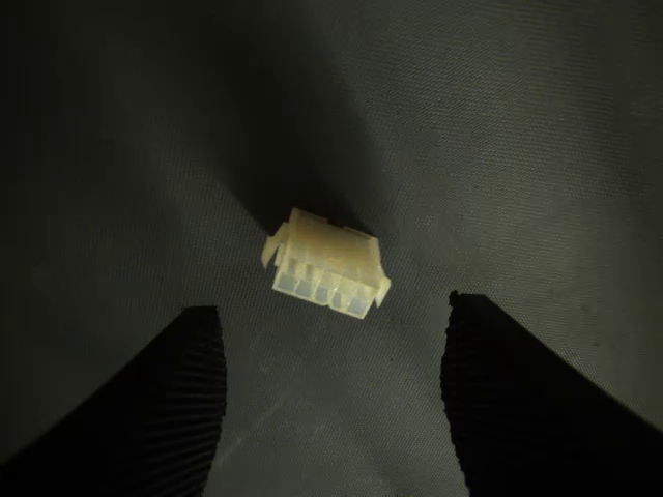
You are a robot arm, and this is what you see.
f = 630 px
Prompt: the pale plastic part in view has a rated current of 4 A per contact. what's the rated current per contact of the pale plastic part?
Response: 4 A

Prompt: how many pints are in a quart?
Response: 2 pints

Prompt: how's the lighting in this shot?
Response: dim, with dark edges and a shadow

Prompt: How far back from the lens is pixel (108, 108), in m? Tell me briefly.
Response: It's roughly 0.149 meters from the lens.

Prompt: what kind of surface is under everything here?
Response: it's a dark grey woven fabric with a fine texture.

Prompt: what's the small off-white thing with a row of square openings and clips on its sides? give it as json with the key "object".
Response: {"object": "plastic connector housing"}

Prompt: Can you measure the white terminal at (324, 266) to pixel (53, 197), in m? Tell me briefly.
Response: My estimate is 0.072 meters.

